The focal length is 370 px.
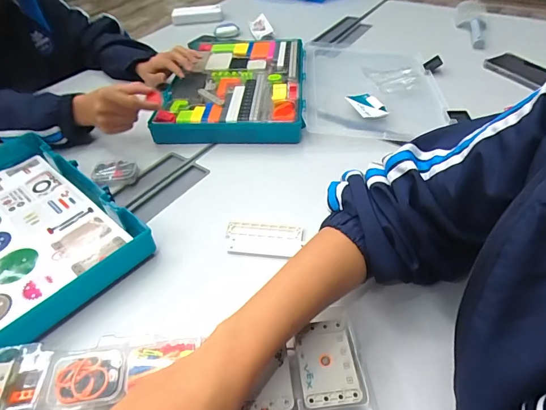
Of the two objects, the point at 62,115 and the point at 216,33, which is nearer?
the point at 62,115

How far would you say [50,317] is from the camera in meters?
0.385

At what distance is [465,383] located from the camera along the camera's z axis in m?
0.226

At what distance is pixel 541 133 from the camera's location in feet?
0.749

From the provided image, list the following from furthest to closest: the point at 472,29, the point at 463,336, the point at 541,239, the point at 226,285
the point at 472,29 > the point at 226,285 > the point at 463,336 > the point at 541,239

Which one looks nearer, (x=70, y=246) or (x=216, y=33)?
(x=70, y=246)

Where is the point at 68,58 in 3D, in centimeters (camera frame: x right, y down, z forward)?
(-50.2, -36.1, 90.1)

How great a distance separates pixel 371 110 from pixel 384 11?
0.566 m

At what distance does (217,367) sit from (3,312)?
293mm

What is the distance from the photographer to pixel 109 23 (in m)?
0.861

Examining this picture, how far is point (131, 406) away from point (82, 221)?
1.023ft

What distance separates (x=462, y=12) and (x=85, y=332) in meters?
1.103

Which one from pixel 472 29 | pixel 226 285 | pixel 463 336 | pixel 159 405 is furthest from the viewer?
pixel 472 29

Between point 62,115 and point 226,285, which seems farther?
point 62,115

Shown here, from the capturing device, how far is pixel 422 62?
2.651 feet

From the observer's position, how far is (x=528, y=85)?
2.433 feet

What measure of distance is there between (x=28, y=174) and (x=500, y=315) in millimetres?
658

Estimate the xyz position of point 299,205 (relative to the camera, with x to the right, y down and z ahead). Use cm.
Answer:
(4.5, 0.1, 61.4)

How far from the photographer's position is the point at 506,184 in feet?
0.830

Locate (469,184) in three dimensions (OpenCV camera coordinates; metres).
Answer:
(0.156, -0.016, 0.292)

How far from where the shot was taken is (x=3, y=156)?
24.49 inches

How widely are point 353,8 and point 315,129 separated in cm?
67.8

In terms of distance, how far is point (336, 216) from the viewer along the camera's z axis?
375 millimetres
